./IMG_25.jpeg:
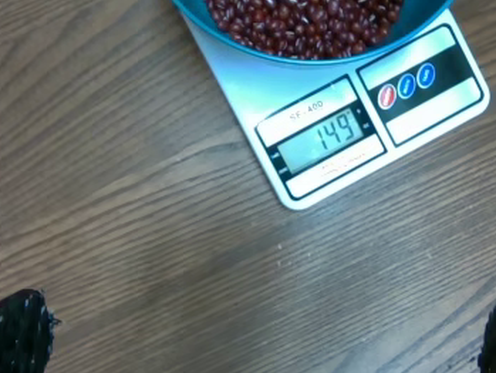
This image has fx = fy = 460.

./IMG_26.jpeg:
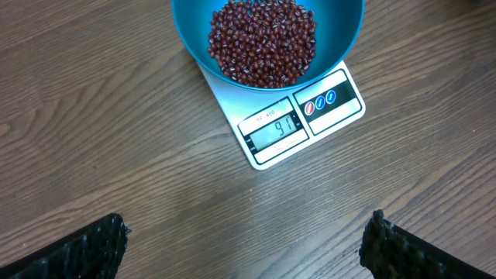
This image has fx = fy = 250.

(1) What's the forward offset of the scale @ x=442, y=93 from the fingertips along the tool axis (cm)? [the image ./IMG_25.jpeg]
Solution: Approx. 21.2 cm.
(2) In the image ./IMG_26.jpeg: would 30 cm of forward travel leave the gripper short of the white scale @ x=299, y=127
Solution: no
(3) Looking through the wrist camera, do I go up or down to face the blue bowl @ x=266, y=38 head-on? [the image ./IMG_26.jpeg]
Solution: I'd say up.
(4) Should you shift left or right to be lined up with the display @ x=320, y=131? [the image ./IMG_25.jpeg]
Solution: Right, judging by the image.
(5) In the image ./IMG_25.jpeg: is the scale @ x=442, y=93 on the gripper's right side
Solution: yes
